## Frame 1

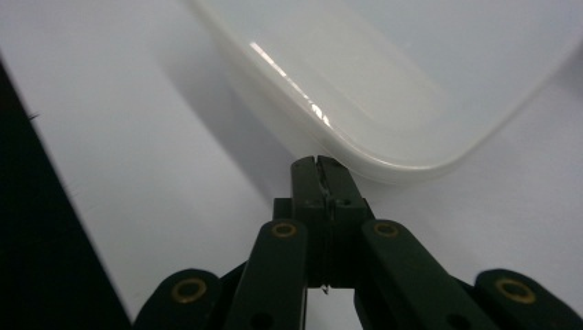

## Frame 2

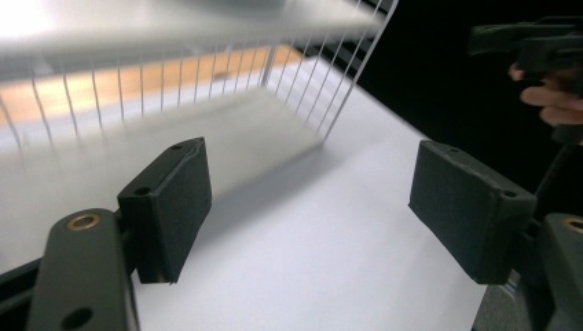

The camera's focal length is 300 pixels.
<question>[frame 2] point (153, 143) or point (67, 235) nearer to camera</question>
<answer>Point (67, 235).</answer>
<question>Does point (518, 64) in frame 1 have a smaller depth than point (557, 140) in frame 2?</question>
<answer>Yes.</answer>
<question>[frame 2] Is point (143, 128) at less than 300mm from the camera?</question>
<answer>No.</answer>
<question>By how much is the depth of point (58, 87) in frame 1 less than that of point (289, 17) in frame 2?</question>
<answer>95mm.</answer>
